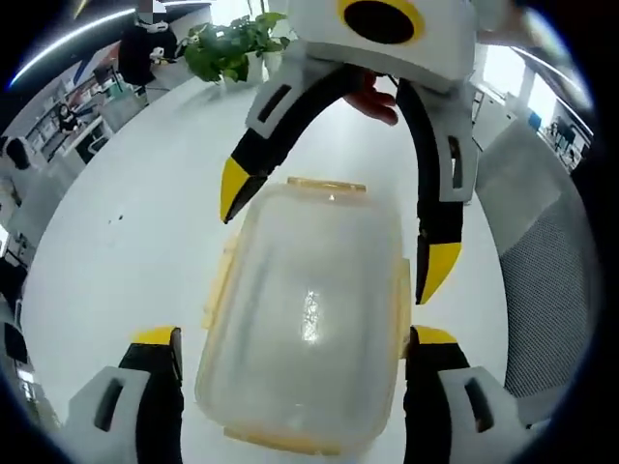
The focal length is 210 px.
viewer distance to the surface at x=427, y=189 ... 0.092 m
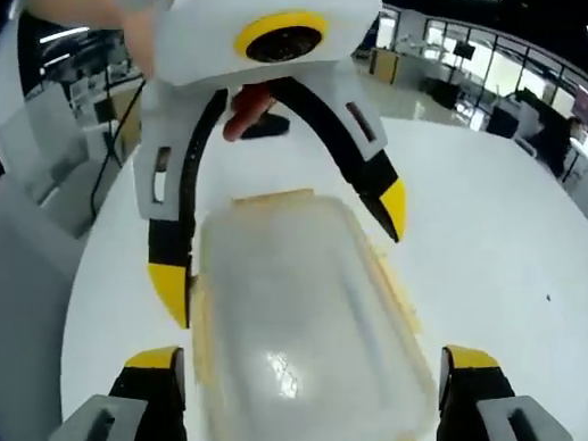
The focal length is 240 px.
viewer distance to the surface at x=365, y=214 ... 0.274 m
